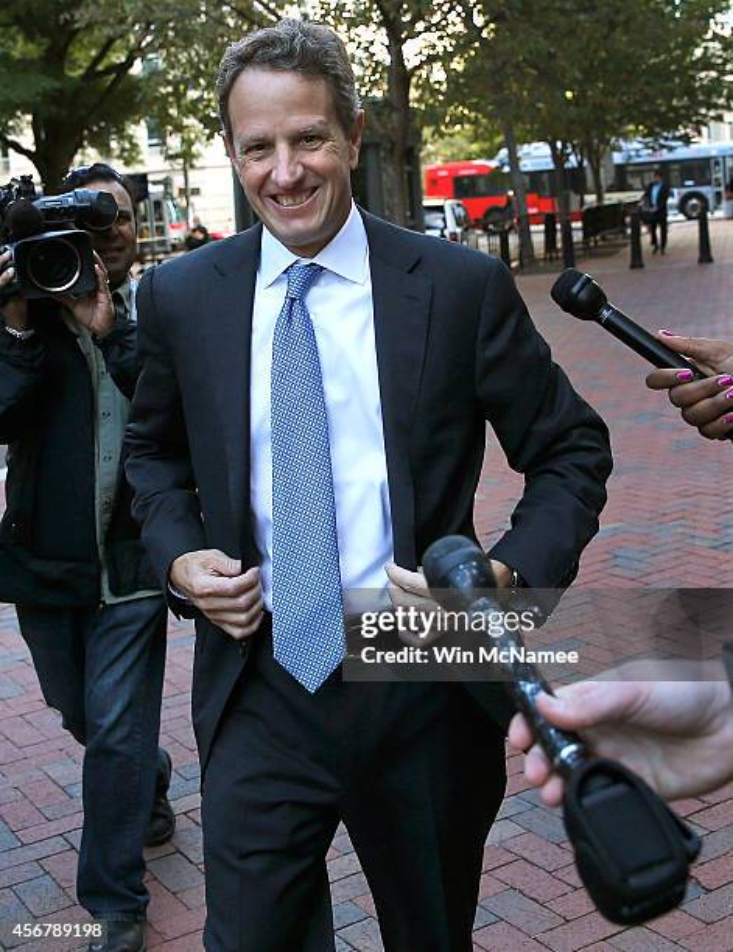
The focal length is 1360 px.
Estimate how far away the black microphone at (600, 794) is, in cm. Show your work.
Edges: (424, 554), (684, 900)
True size parallel to the image plane ~ 35.8 cm
Size in pixels = sqrt((684 - 424)**2 + (900 - 554)**2) = 433 px
Depth = focal length * true size / size in pixels = 1360 * 35.8 / 433 = 112.4 cm
